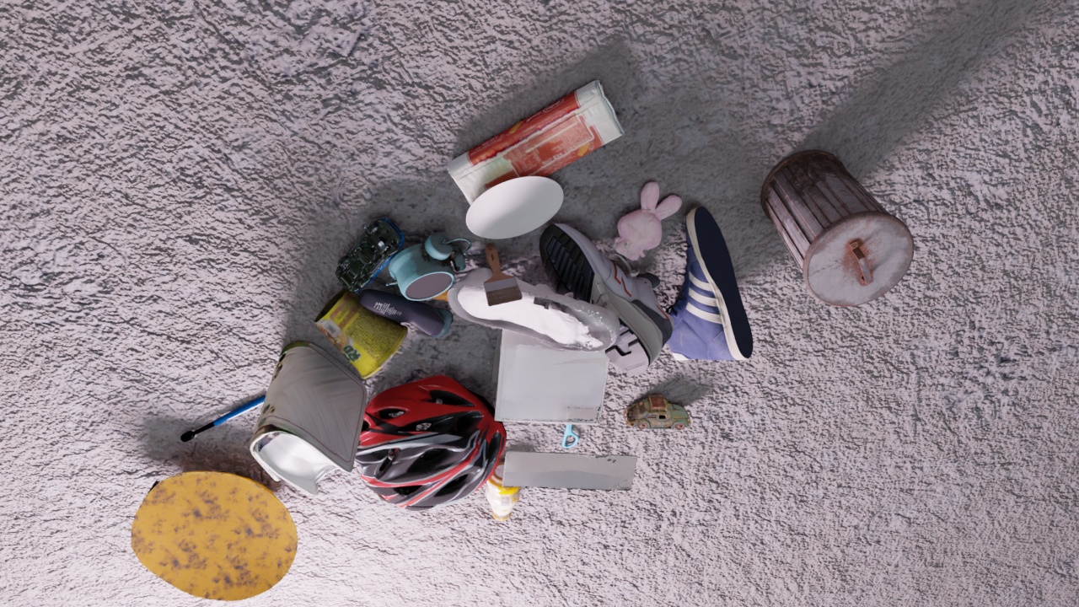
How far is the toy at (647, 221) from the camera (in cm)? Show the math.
Opposite edges: (658, 184), (615, 251)
Real size across the line of sight ≈ 11.0 cm
Apparent size = √((658 - 615)² + (251 - 184)²) = 80 px
Focal length ≈ 770 px
Distance = focal length × real size / apparent size = 770 × 11.0 / 80 = 105.9 cm
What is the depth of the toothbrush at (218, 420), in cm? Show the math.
Opposite edges: (180, 439), (264, 398)
Real size across the line of sight ≈ 15.0 cm
Apparent size = √((264 - 180)² + (439 - 398)²) = 93 px
Distance = focal length × real size / apparent size = 770 × 15.0 / 93 = 124.2 cm
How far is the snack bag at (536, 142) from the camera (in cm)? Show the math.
Opposite edges: (458, 187), (613, 105)
Real size across the line of sight ≈ 22.5 cm
Apparent size = √((613 - 458)² + (187 - 105)²) = 175 px
Distance = focal length × real size / apparent size = 770 × 22.5 / 175 = 99.0 cm
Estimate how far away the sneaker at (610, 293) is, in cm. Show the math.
Opposite edges: (551, 223), (653, 361)
Real size across the line of sight ≈ 24.1 cm
Apparent size = √((653 - 551)² + (361 - 223)²) = 172 px
Distance = focal length × real size / apparent size = 770 × 24.1 / 172 = 107.9 cm
